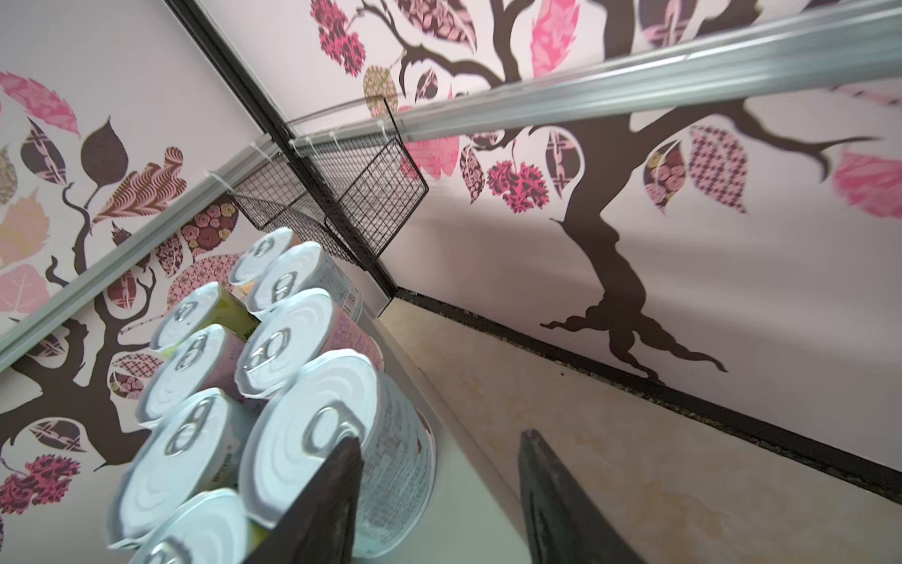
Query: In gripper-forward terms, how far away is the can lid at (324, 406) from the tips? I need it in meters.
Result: About 0.046 meters
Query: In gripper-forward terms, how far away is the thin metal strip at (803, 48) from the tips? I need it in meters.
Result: About 0.140 meters
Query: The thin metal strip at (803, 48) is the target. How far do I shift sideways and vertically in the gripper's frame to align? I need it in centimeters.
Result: 20.1 centimeters right; 11.0 centimeters up
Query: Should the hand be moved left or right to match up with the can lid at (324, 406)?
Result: Left
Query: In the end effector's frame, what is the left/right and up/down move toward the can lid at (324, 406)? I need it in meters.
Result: 0.053 meters left; 0.036 meters down
